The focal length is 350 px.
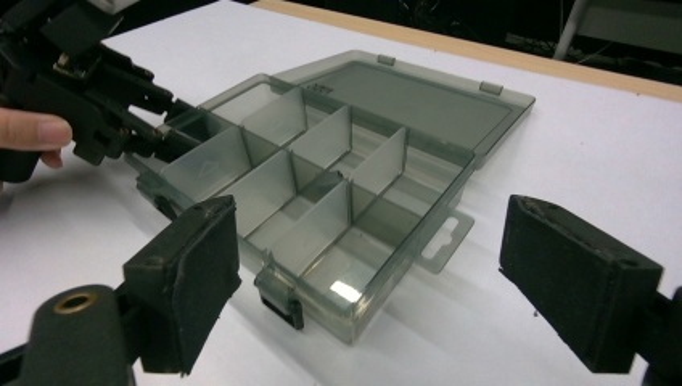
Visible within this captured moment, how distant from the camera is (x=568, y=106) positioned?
31.1 cm

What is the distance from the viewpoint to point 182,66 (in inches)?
16.35

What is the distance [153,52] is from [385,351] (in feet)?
1.520

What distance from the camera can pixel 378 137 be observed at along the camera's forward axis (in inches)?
10.11

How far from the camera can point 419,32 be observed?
508 mm

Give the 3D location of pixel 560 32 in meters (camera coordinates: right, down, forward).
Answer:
(1.058, -0.767, 1.667)

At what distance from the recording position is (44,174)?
0.284 metres

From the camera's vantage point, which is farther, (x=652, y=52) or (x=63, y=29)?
(x=652, y=52)

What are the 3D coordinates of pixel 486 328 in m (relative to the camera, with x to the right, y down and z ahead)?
(0.074, 0.069, 0.176)

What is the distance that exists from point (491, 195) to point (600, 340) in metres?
0.188

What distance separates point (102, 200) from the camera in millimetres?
258

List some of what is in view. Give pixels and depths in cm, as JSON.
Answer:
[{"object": "box", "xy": [419, 234], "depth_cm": 17.1}]

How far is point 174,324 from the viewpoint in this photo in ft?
0.205

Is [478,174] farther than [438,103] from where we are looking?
No

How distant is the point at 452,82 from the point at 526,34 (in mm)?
1818

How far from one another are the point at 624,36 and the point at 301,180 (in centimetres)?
158.6

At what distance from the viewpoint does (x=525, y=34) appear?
1.789m

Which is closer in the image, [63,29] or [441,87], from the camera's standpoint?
[63,29]
